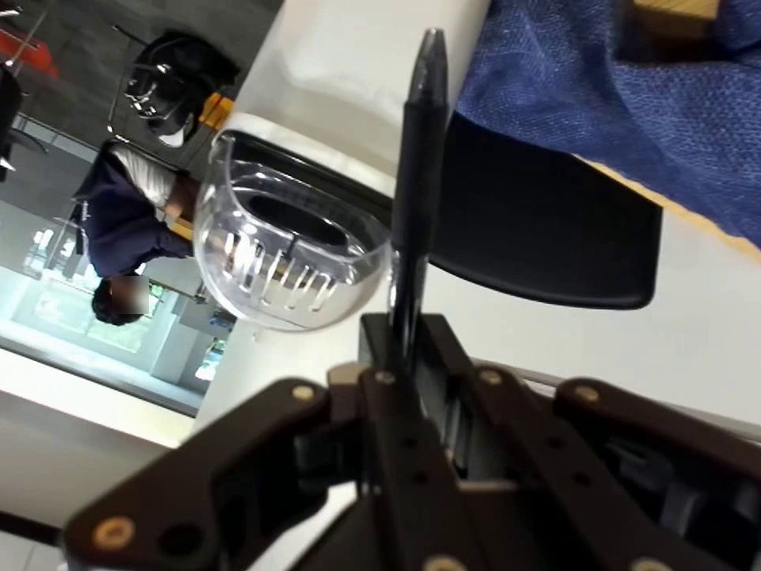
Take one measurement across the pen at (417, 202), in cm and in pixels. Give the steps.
Real size ≈ 1.1 cm
Edges: (394, 200), (438, 205)
Size in pixels = sqrt((438 - 394)^2 + (205 - 200)^2) = 44 px
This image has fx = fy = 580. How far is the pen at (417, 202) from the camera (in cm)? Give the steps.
Distance from the camera = focal length * real size / size in pixels = 580 * 1.1 / 44 = 14.5 cm
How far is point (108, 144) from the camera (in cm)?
297.1
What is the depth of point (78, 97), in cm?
404.6
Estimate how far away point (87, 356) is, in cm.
519.0
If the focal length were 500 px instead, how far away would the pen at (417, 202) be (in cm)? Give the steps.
Distance from the camera = focal length * real size / size in pixels = 500 * 1.1 / 44 = 12.5 cm
